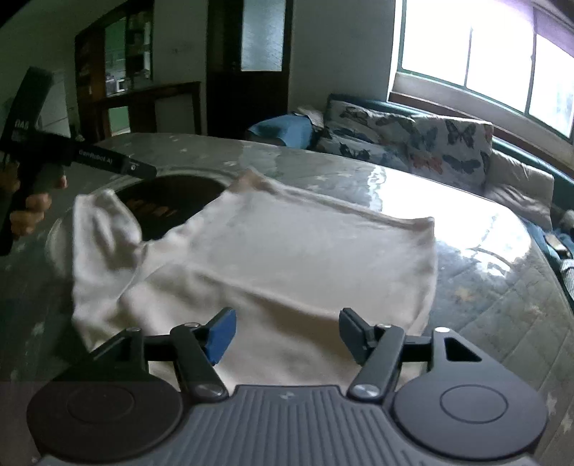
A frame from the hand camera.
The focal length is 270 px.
<question>Tell me the distance from the viewpoint to the glossy star-patterned tabletop at pixel (x=484, y=323). I need it in cm. Leave out the unit.</question>
<answer>19.8</answer>
<question>Which is further into the scene, the spot at pixel (x=271, y=153) or the spot at pixel (x=231, y=212)?</question>
<answer>spot at pixel (x=271, y=153)</answer>
<question>Pick the farther one: the spot at pixel (x=462, y=353) or the spot at pixel (x=340, y=287).</question>
<answer>spot at pixel (x=340, y=287)</answer>
<question>Let me know whether the spot at pixel (x=174, y=99) is farther from the camera than 100 cm. (Y/N)</question>
<answer>Y.</answer>
